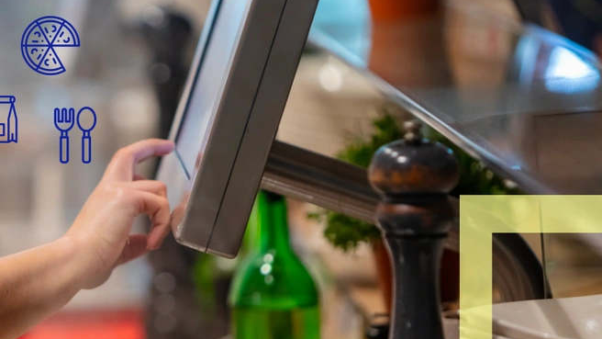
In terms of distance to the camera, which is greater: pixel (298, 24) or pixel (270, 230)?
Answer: pixel (270, 230)
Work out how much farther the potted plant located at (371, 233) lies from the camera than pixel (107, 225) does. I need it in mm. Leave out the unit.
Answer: 203
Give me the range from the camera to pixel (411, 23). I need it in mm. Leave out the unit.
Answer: 1121
